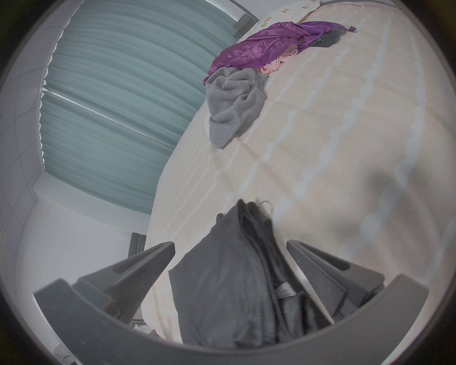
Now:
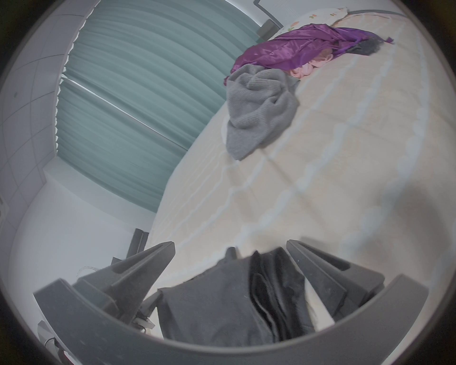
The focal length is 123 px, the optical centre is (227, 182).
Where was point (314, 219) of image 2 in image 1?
[273, 179]
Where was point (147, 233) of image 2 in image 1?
[144, 235]
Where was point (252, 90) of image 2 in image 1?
[226, 90]
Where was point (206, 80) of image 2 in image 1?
[187, 78]
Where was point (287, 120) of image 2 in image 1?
[255, 112]
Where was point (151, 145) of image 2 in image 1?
[139, 147]
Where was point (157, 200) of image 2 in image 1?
[150, 201]
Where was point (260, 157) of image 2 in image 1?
[236, 143]
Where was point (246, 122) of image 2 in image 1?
[224, 117]
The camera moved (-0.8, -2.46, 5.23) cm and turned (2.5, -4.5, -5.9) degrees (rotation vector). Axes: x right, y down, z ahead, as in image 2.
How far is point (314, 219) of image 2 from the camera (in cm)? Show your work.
Match in image 1: (273, 179)
Lens distortion: too large to triangulate
Depth by eye ≈ 9.6 cm
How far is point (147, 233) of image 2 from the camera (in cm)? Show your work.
Match in image 1: (144, 235)
Lens distortion: too large to triangulate
Depth by eye ≈ 192.8 cm
